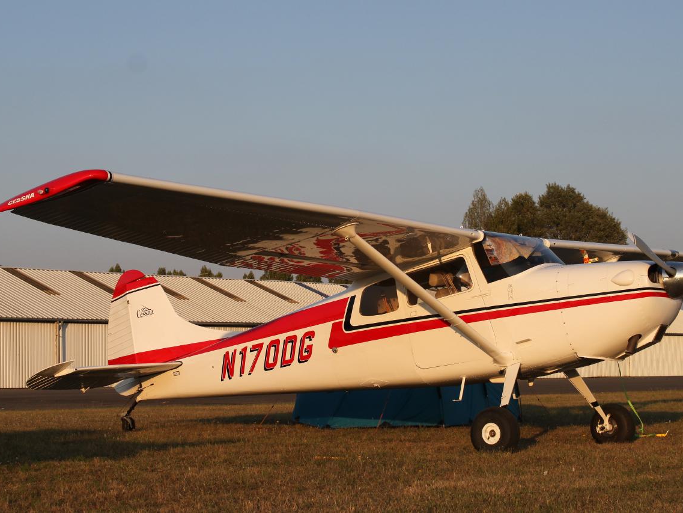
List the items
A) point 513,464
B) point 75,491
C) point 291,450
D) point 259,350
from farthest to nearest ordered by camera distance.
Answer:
point 259,350, point 291,450, point 513,464, point 75,491

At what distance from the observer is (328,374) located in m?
10.8

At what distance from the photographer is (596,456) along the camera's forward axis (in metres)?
8.34

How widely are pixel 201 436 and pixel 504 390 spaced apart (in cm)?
452

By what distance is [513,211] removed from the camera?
59.9 m

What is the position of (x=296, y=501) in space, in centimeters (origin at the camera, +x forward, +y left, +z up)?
(597, 35, -192)

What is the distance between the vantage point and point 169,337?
42.3 feet

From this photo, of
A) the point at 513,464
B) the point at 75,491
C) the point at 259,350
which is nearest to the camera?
the point at 75,491

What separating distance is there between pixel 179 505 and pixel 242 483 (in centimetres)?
106

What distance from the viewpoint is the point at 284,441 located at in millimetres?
10457

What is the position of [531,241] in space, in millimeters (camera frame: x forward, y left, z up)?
(9645, -2424, 191)

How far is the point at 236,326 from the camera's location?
128ft

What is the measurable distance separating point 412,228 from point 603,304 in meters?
2.31

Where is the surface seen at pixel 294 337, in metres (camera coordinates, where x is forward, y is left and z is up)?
(11.36, 0.71, -1.21)

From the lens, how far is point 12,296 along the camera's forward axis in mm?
35747

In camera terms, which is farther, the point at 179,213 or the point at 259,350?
the point at 259,350

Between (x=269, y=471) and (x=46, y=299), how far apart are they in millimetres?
31630

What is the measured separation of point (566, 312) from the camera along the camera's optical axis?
28.5 ft

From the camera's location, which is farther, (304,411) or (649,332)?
(304,411)

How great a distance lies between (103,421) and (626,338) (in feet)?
29.9

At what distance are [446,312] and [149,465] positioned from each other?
3.71m

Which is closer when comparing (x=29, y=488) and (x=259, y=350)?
(x=29, y=488)

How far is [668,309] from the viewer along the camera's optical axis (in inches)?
331
